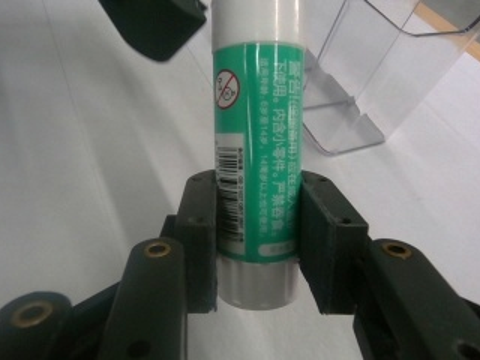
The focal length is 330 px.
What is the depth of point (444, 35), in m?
0.15
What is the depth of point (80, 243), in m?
0.15
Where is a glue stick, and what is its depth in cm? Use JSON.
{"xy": [257, 41], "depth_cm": 7.2}
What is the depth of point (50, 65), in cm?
21.2
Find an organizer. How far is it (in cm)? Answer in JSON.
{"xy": [386, 45], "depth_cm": 15.2}
